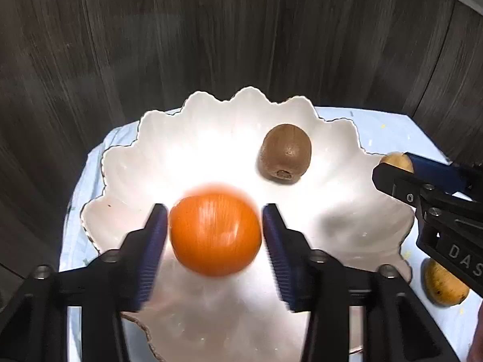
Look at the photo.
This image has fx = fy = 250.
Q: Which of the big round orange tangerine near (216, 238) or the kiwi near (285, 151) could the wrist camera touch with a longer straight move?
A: the kiwi
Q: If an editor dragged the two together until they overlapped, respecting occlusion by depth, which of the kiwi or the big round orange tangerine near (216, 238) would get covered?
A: the kiwi
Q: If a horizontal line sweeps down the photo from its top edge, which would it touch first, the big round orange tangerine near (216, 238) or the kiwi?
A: the kiwi
